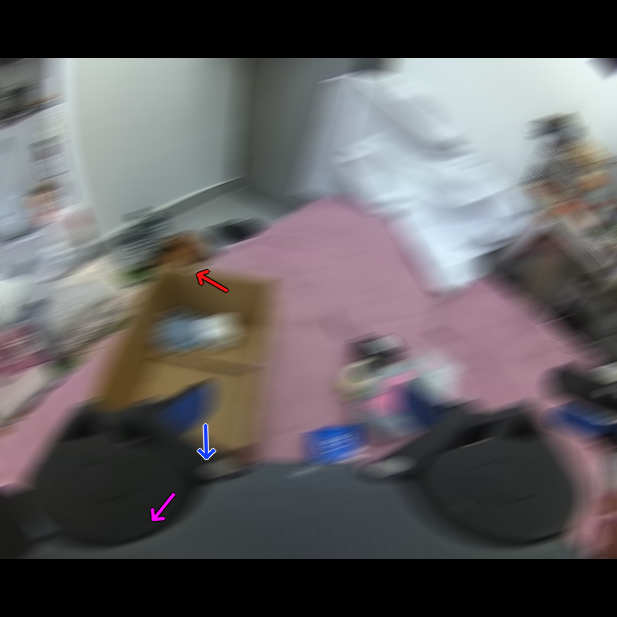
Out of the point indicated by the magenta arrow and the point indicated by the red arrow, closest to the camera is the point indicated by the magenta arrow.
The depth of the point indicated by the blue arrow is 6 cm.
